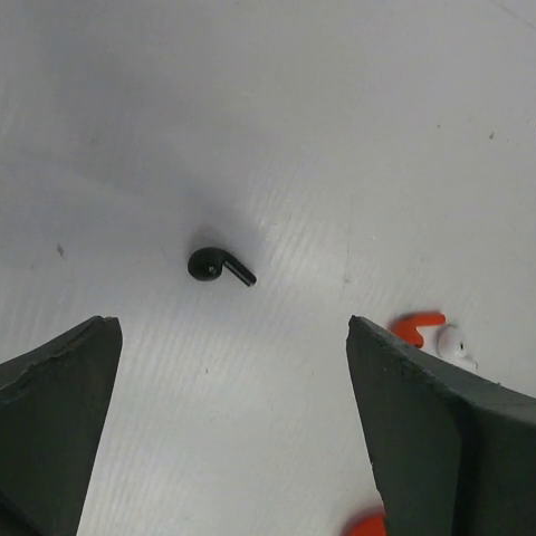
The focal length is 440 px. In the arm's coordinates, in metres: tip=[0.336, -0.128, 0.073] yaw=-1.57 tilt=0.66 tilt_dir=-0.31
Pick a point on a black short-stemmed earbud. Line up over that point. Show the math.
Black short-stemmed earbud: at (206, 262)
Going straight down, the gripper lands at: (206, 283)
Offset right in the image ≈ 0.000 m
Offset up in the image ≈ 0.010 m
Image right, in the arm's axes = (cos(yaw), sin(yaw)) = (cos(-1.57), sin(-1.57)) = (0.001, -1.000)
Image up, in the arm's axes = (-sin(yaw), cos(yaw)) = (1.000, 0.001)
Move = offset right × image right + offset up × image up = 0.000 × (0.001, -1.000) + 0.010 × (1.000, 0.001) = (0.010, 0.000) m
Target = tip + move = (0.336, -0.128) + (0.010, 0.000) = (0.346, -0.128) m
Length of the move = √(0.010² + 0.000²) = 0.010 m
Lined up before the move (within 0.02 m)? 0.010 < 0.02, so yes
